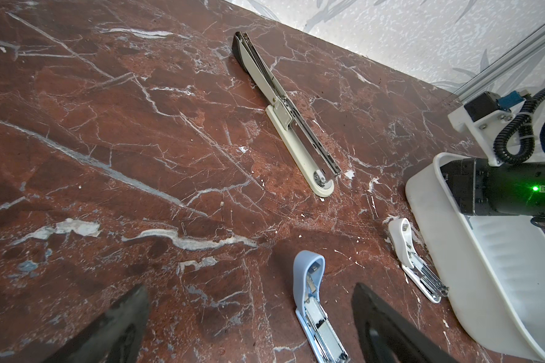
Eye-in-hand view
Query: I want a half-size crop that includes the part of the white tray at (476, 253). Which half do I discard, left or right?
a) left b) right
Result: a)
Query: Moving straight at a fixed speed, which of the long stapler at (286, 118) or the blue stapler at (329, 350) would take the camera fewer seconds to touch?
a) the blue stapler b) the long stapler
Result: a)
